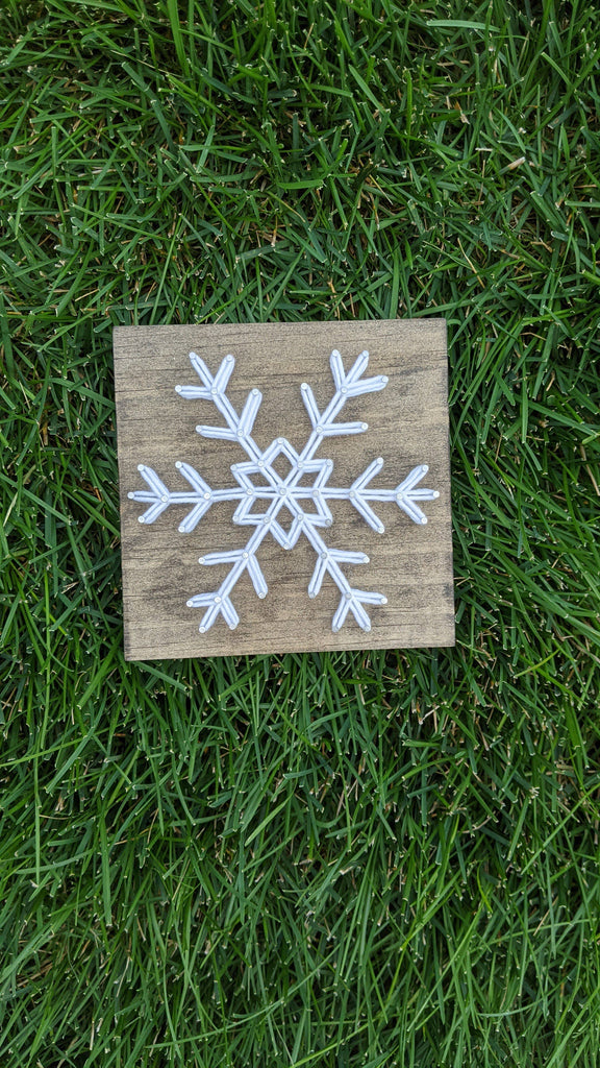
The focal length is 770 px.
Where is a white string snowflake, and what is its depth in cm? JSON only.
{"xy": [282, 490], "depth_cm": 32.0}
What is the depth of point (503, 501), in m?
0.339
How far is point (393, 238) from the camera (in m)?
0.332
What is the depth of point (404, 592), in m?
0.327
